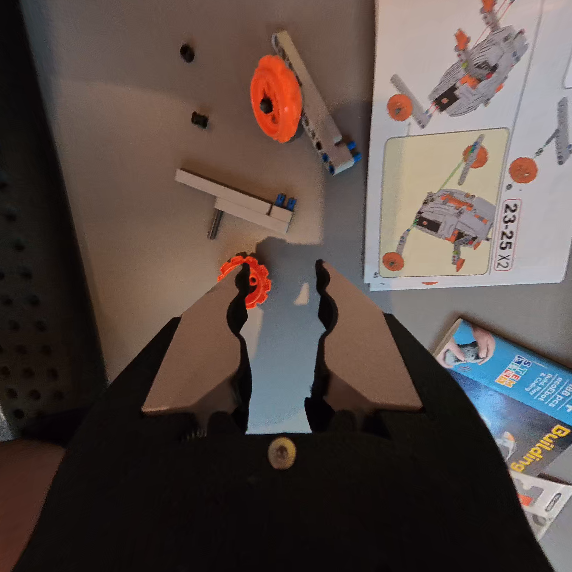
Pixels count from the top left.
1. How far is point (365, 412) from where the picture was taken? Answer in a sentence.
Point (365, 412) appears at a camera distance of 2.5 in.
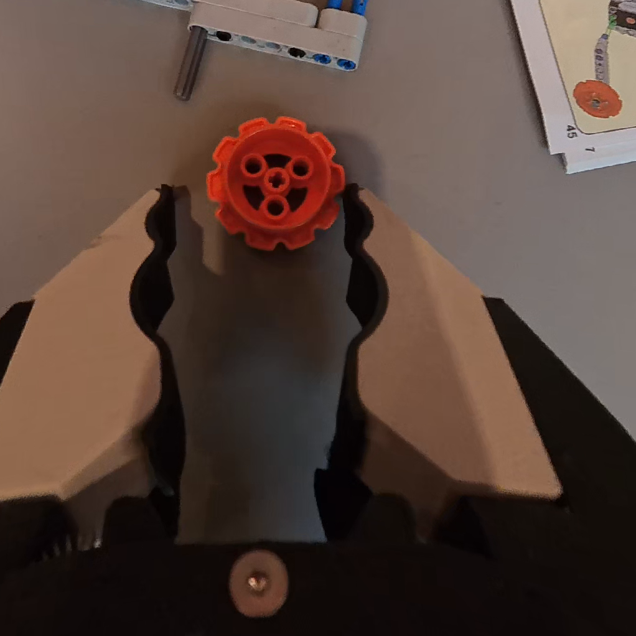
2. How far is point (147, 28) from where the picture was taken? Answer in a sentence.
Point (147, 28) appears at a camera distance of 5.7 in.
